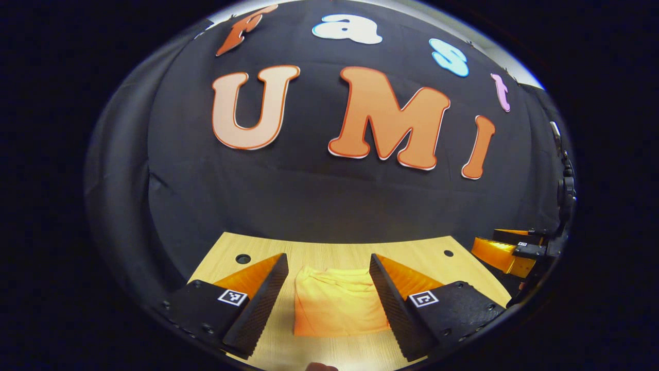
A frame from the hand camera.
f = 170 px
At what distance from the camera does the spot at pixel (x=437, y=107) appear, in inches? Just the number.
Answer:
15.9
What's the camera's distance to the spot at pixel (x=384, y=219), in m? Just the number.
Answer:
0.599
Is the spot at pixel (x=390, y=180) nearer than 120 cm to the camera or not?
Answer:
yes
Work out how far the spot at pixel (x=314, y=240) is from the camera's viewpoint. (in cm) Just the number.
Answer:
64.1
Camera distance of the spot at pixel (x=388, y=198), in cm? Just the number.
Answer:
55.4
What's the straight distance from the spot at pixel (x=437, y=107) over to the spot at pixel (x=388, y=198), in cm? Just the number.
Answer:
41.2
